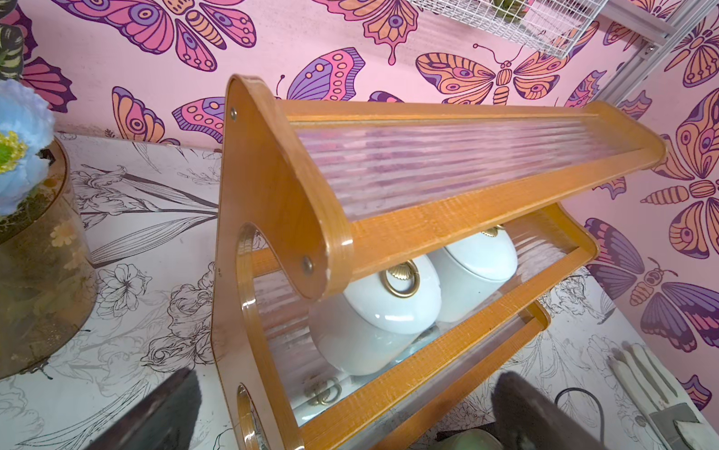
[request] As seen in the photo, which lies farther from the camera: the spot at pixel (53, 410) or the spot at pixel (534, 199)? Reply in plain English.
[reply] That would be the spot at pixel (53, 410).
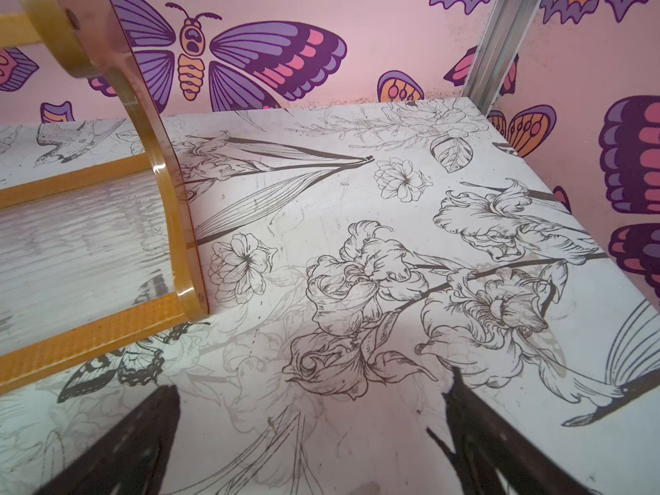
[request] As seen in the photo, which lies farther from the camera: the spot at pixel (301, 160) or the spot at pixel (550, 241)? Reply in plain English.
[reply] That would be the spot at pixel (301, 160).
